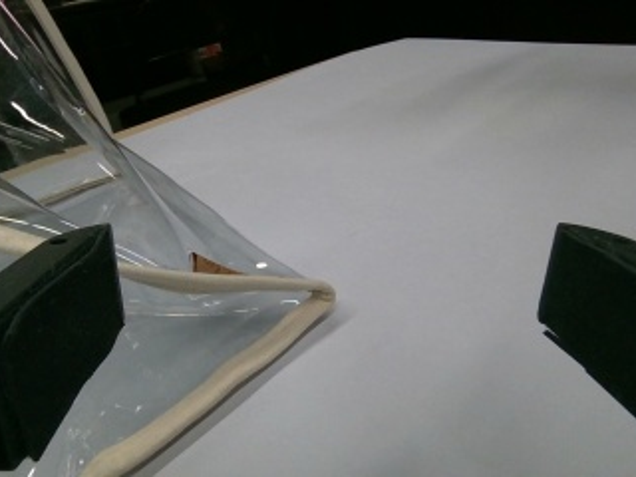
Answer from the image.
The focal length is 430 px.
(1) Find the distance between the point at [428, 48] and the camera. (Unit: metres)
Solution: ~0.646 m
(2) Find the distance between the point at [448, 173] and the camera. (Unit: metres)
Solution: ~0.293 m
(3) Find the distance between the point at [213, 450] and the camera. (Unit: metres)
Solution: ~0.138 m
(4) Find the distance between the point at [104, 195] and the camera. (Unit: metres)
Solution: ~0.307 m
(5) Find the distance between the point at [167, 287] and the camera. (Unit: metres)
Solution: ~0.149 m
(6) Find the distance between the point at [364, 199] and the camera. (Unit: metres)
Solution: ~0.271 m
